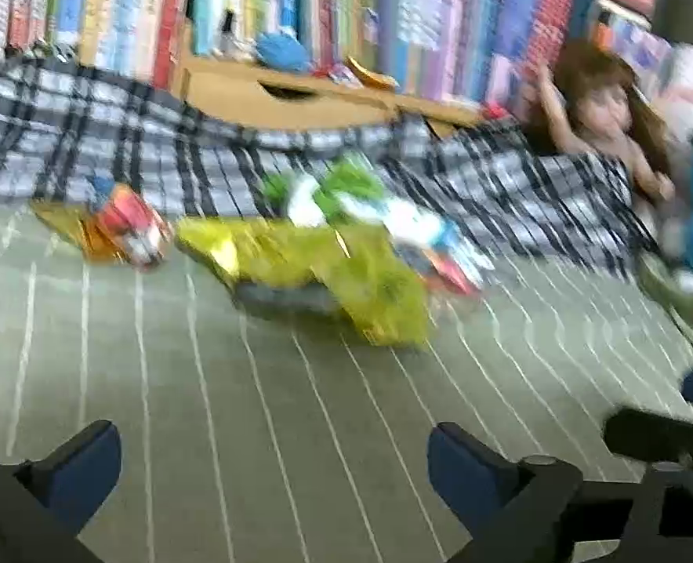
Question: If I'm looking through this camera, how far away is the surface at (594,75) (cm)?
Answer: 62.9 cm.

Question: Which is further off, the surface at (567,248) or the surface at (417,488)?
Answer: The surface at (567,248).

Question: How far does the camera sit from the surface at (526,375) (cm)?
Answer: 37.5 cm.

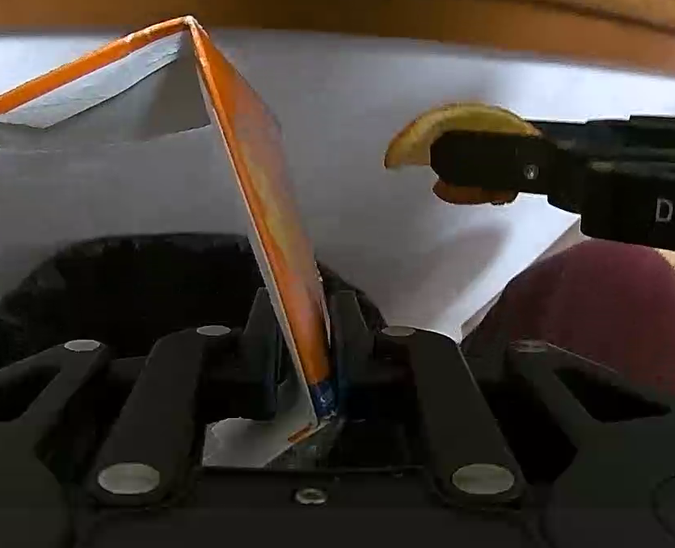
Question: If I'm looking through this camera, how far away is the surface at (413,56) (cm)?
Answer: 32.9 cm.

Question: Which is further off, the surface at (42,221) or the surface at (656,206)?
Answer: The surface at (42,221).

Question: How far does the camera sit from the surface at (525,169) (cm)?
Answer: 17.8 cm.

